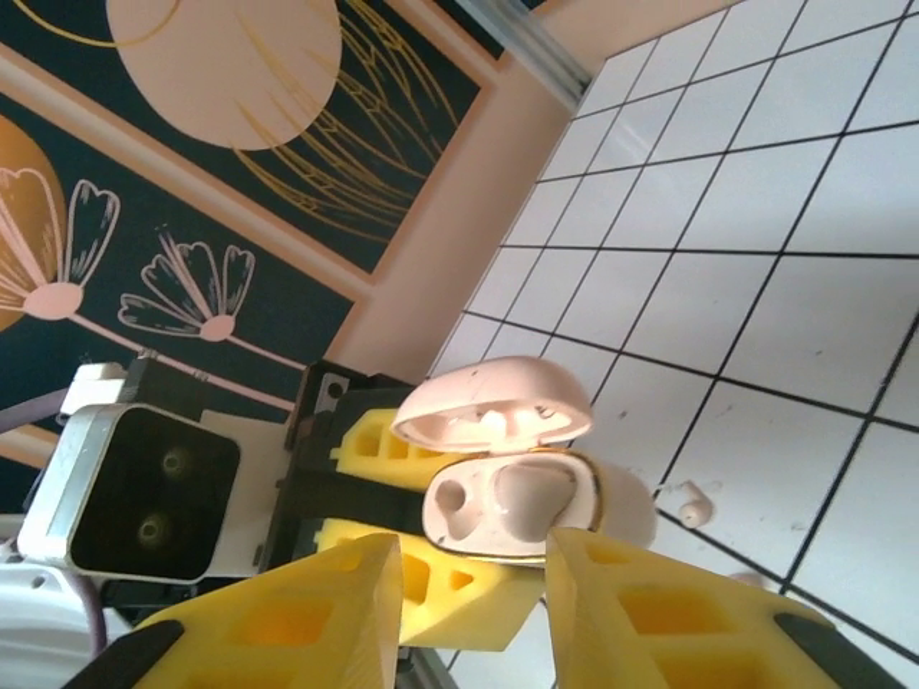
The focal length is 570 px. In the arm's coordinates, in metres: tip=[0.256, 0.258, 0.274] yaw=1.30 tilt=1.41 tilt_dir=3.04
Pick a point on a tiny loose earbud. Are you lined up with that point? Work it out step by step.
Tiny loose earbud: pixel (695, 505)
Going straight down, the gripper lands: below the picture
Gap right in the picture ≈ -0.067 m
Gap up in the picture ≈ 0.159 m
Picture right, in the arm's axes = (cos(yaw), sin(yaw)) = (cos(1.30), sin(1.30)) = (0.267, 0.964)
Picture up, in the arm's axes = (-sin(yaw), cos(yaw)) = (-0.964, 0.267)
Move = gap right · picture right + gap up · picture up = -0.067 · (0.267, 0.964) + 0.159 · (-0.964, 0.267) = (-0.171, -0.022) m
New position = tip + move = (0.256, 0.258) + (-0.171, -0.022) = (0.085, 0.236) m
Distance to move = √((-0.171)² + (-0.022)²) = 0.172 m
Lined up (within 0.02 m)? 0.172 ≥ 0.02, so no
